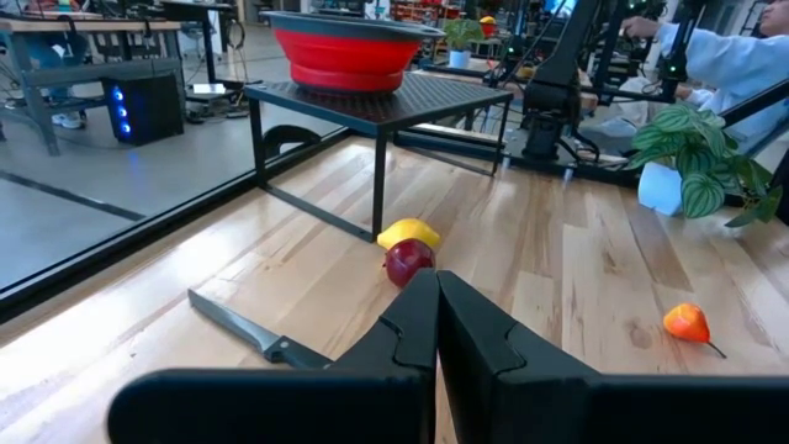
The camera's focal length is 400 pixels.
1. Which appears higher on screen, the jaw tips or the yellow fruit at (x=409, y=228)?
the yellow fruit at (x=409, y=228)
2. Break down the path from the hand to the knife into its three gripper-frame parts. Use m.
left by 0.098 m, down by 0.129 m and forward by 0.147 m
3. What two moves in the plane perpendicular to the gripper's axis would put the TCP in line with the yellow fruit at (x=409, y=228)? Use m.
right by 0.002 m and down by 0.091 m
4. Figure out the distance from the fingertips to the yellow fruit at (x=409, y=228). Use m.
0.309 m
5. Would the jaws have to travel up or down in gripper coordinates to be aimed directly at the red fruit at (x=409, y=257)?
down
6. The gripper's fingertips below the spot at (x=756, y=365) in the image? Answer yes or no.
no
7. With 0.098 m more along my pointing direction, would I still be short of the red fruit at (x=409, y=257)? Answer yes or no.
yes
